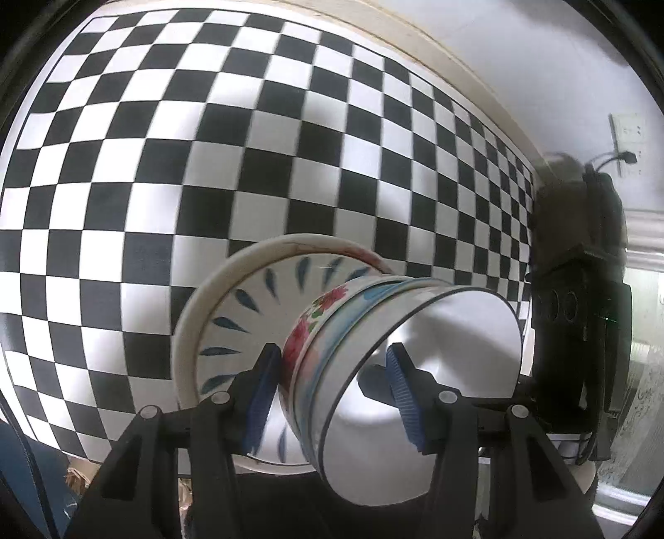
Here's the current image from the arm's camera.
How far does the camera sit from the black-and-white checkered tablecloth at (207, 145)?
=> ~15.8 centimetres.
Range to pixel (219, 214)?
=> ~17.0 centimetres.
